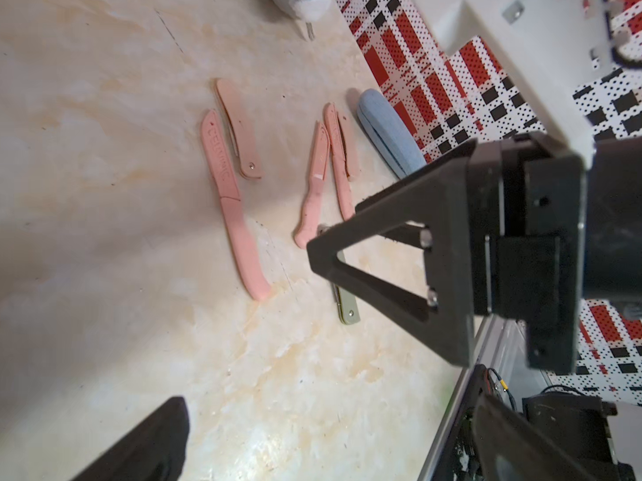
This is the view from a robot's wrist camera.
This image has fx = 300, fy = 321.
pixel (69, 199) depth (from camera) (metres) = 0.193
pixel (469, 52) distance from pixel (157, 238) (metres) = 0.544
pixel (377, 292) to pixel (263, 40) straight line (metres) = 0.352
pixel (263, 40) depth (from camera) (metres) = 0.361
depth to pixel (469, 52) (metres) = 0.493
camera proximity pixel (478, 472) vs pixel (377, 292) = pixel (377, 292)
